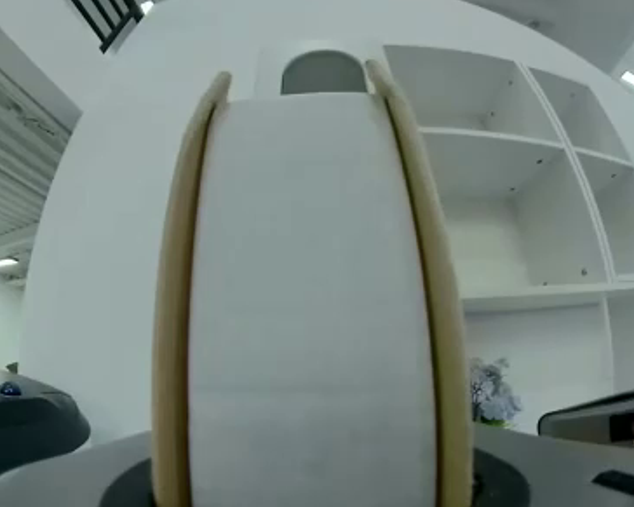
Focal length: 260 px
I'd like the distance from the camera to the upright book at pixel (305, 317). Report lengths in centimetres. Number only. 5.9
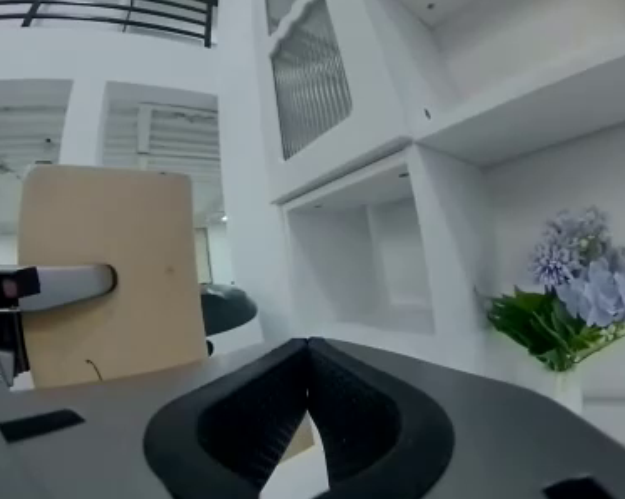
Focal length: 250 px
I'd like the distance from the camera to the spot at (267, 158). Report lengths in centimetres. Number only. 45.8
